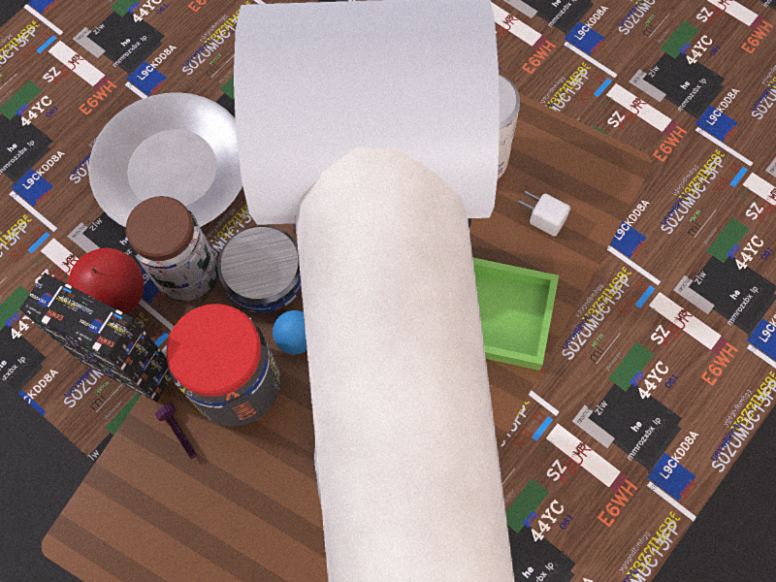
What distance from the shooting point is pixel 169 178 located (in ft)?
3.300

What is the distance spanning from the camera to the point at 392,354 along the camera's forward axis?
0.401 metres

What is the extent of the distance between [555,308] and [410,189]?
0.559 m

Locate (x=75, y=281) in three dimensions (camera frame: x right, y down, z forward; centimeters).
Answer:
(-30.0, -0.9, 90.6)

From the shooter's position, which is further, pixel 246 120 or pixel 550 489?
pixel 550 489

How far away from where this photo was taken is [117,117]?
101.7 centimetres

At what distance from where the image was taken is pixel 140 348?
2.715ft

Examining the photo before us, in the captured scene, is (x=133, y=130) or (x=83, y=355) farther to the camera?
(x=133, y=130)

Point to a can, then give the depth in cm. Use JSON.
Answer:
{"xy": [260, 269], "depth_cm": 93.3}

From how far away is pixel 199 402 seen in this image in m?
0.826

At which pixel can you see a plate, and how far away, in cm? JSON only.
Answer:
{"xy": [167, 156], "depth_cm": 101.5}

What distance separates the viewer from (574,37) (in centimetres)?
106.3

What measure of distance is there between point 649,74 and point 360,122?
0.717 m

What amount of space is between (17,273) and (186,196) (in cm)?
19.0

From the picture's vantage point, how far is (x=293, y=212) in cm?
44.7

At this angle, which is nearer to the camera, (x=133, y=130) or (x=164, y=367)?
(x=164, y=367)

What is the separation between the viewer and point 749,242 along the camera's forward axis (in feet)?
3.188

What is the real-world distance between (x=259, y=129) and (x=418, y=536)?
0.187 meters

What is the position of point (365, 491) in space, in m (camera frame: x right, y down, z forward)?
(-0.010, 0.084, 0.395)
